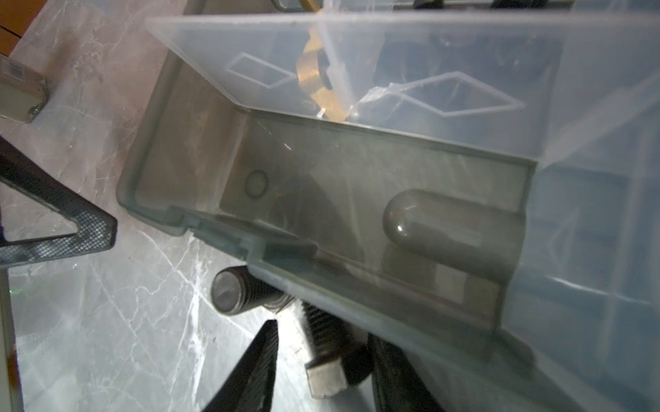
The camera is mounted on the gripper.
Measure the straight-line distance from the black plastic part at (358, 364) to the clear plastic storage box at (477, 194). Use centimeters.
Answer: about 7.7 centimetres
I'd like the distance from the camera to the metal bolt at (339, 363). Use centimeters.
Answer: about 8.0 centimetres
